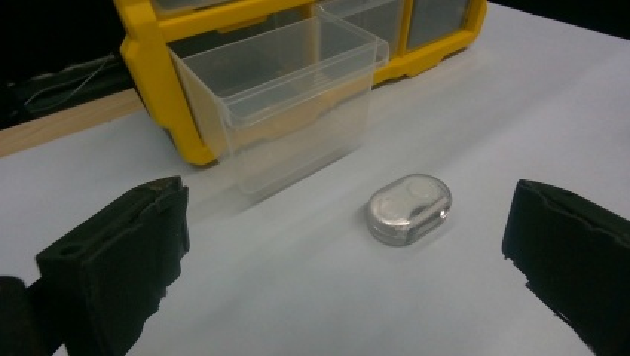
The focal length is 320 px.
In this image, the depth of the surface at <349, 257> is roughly 21.9 centimetres.
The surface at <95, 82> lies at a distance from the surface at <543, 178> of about 187.6 centimetres.
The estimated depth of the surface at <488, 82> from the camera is 36.4 centimetres.
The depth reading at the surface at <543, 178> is 26.1 centimetres.
